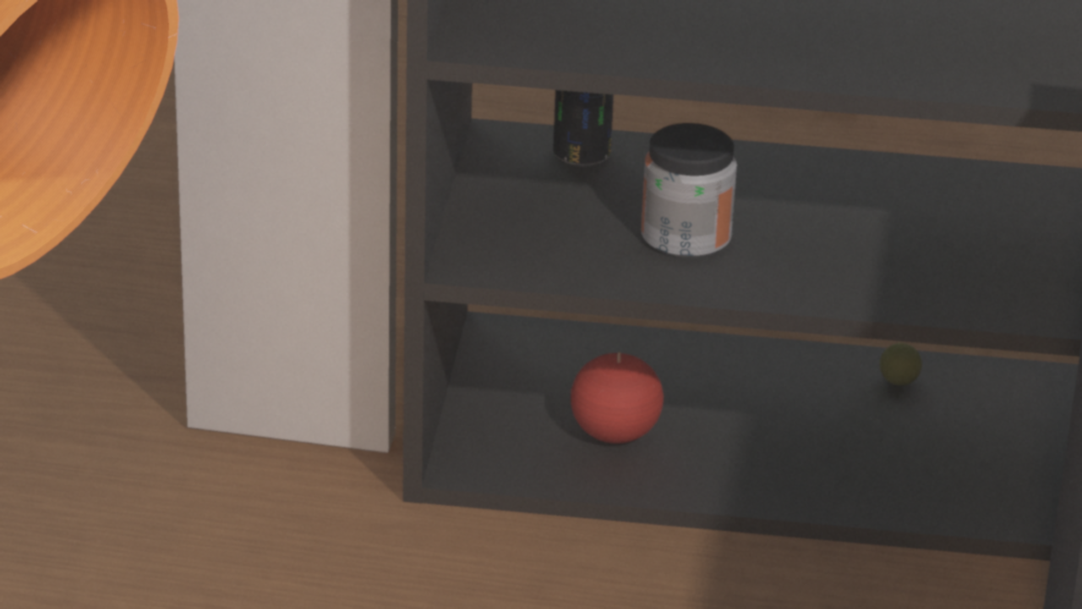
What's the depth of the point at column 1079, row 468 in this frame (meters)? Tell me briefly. 2.25 meters, roughly.
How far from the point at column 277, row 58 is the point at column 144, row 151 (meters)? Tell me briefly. About 0.69 meters.
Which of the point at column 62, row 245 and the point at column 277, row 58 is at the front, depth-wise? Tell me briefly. Looks like the point at column 277, row 58.
